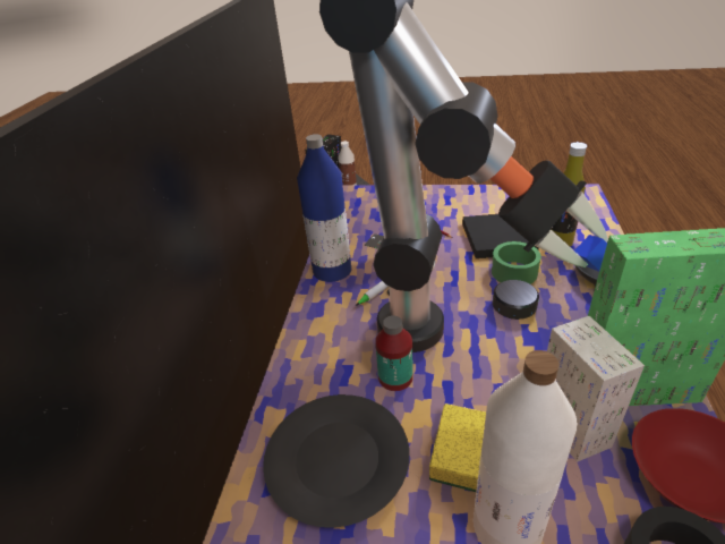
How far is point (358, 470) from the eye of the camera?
2.366 ft

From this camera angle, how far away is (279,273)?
1.260m

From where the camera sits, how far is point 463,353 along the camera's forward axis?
89.2cm

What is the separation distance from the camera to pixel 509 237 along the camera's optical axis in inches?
44.37

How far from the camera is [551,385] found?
1.513ft

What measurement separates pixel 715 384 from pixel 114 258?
2050mm

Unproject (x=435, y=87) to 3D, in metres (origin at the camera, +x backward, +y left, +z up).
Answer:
(-0.619, -0.091, 0.229)

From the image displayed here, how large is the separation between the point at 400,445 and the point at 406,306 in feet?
0.776

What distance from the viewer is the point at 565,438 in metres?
0.478

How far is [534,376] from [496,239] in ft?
2.309

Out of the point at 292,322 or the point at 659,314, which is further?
the point at 292,322

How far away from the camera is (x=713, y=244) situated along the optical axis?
2.021 ft

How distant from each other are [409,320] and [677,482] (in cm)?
44.9

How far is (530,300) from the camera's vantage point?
3.072 feet

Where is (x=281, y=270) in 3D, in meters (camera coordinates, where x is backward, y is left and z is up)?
(-1.277, 0.208, 0.004)

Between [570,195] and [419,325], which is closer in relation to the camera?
[570,195]

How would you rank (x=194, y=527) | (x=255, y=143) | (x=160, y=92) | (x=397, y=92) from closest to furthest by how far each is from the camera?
(x=397, y=92) < (x=160, y=92) < (x=194, y=527) < (x=255, y=143)
